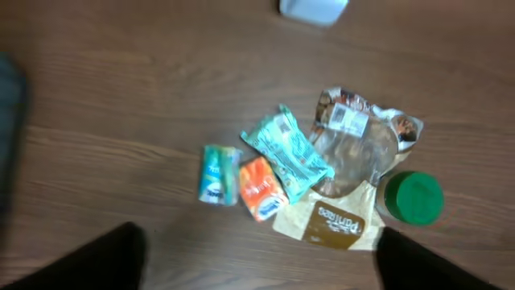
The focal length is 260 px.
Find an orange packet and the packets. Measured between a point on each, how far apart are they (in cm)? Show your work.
Orange packet: pixel (261, 187), depth ≈ 35.1 cm
Packets: pixel (282, 153), depth ≈ 36.1 cm
Difference in the image plane ≈ 5.3 cm
Depth difference = 36.1 - 35.1 = 1.0 cm
Total distance = √(difference in the image plane² + depth difference²) = √(5.3² + 1.0²) = 5.4 cm
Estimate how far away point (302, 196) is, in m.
0.366
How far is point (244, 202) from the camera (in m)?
0.375
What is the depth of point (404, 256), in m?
0.079
